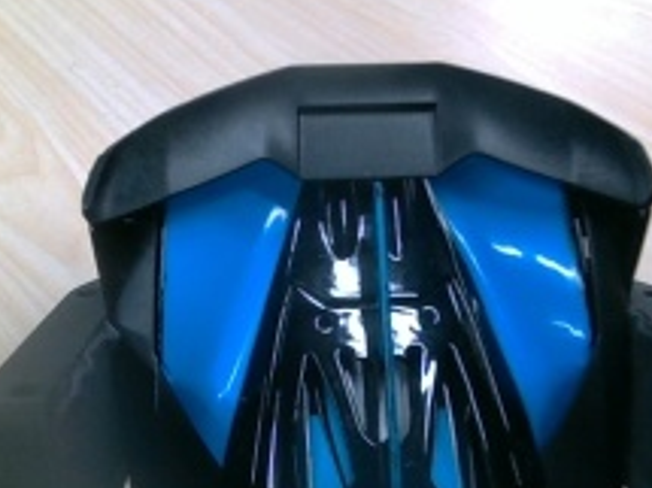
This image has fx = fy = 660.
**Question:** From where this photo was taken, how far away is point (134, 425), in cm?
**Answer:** Close to 7.6 centimeters.

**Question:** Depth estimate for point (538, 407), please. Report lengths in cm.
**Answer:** It's 7.2 centimeters away.

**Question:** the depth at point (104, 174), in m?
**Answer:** 0.077 meters from the camera.

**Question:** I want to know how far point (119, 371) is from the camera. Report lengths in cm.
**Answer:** Looks like 7.7 centimeters.

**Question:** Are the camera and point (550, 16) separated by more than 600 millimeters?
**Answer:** No.

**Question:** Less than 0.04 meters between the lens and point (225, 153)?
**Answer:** No.

